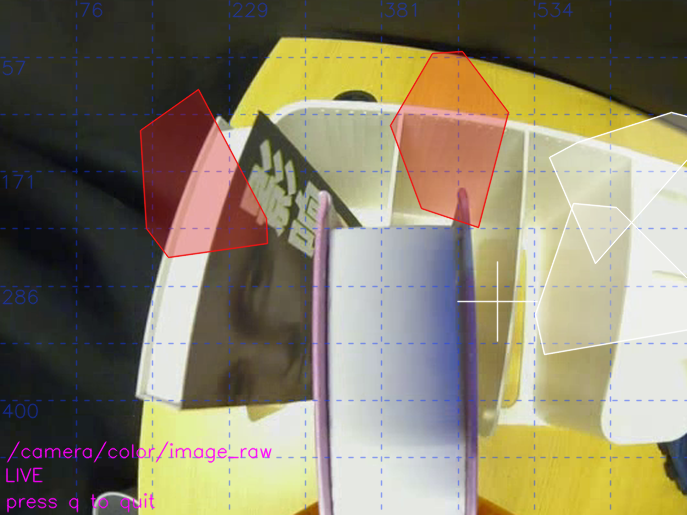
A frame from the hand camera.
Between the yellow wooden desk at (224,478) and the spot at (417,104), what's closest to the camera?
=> the yellow wooden desk at (224,478)
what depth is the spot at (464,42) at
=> 42.6 cm
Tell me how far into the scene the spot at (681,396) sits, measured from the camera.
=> 22.5 cm
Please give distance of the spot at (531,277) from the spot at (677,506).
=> 41.4 cm
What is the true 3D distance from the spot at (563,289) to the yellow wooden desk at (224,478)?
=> 39.2 cm
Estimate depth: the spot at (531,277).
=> 40.5 cm
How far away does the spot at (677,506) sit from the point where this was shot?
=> 31.0 cm
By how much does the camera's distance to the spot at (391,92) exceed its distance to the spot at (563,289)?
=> 10.7 cm
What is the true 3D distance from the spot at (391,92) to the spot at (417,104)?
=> 3.4 cm
